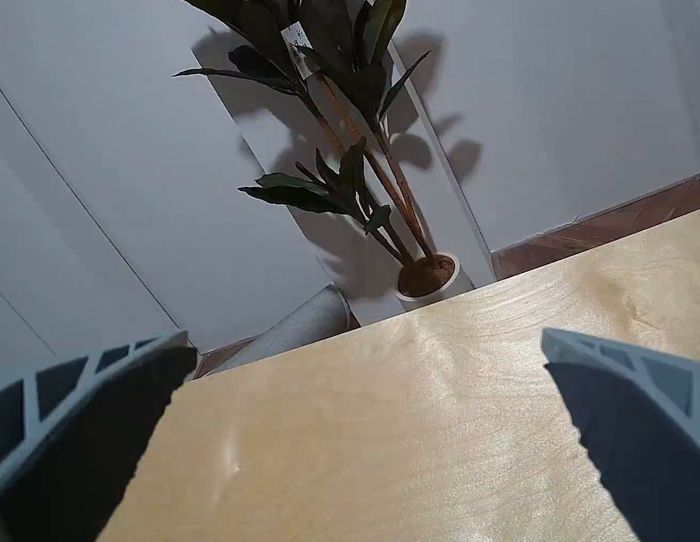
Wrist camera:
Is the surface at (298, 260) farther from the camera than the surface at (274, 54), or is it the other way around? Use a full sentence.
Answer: Given the surface at (298, 260) and the surface at (274, 54), the farther one from the lens is the surface at (298, 260).
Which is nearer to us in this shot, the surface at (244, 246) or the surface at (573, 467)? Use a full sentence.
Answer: Between the surface at (244, 246) and the surface at (573, 467), the one closer to the camera is the surface at (573, 467).
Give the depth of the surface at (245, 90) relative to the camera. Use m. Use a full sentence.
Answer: The surface at (245, 90) lies at roughly 1.42 meters from the camera.
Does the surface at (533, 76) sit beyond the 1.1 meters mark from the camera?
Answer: yes
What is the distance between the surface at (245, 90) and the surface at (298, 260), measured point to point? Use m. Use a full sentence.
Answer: The surface at (298, 260) lies at a distance from the surface at (245, 90) of about 0.72 meters.
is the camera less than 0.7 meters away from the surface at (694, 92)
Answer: no
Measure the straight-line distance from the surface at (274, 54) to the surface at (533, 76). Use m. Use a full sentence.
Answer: The segment joining the surface at (274, 54) and the surface at (533, 76) has a length of 0.83 meters.
